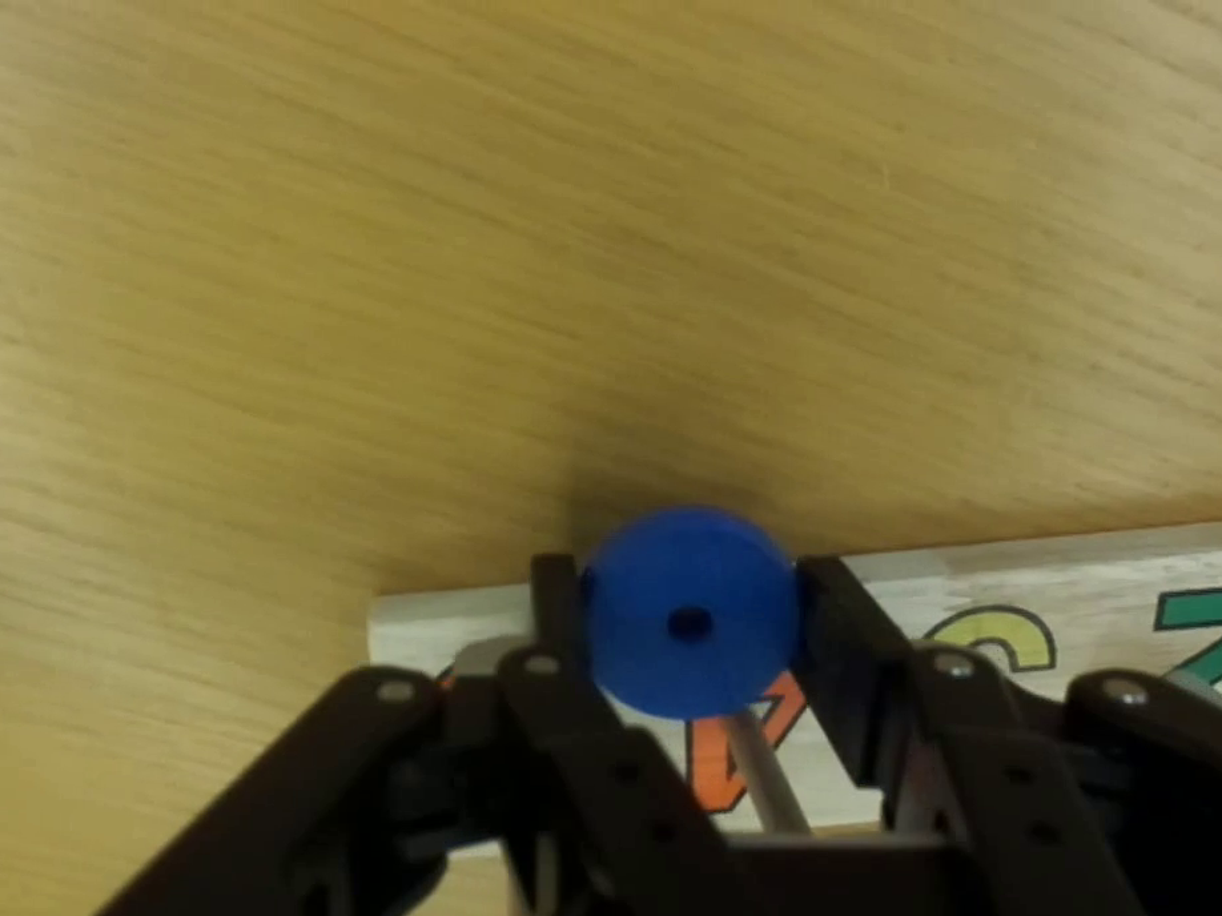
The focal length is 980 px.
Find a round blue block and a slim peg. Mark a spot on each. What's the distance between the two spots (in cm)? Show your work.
Round blue block: pixel (694, 579), depth ≈ 15.8 cm
Slim peg: pixel (766, 779), depth ≈ 15.6 cm
Difference across the image ≈ 3.4 cm
Depth difference = 15.8 - 15.6 = 0.2 cm
Distance = √(difference across the image² + depth difference²) = √(3.4² + 0.2²) = 3.4 cm
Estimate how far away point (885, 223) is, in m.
0.160
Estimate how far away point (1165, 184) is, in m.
0.159
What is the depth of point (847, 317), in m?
0.166
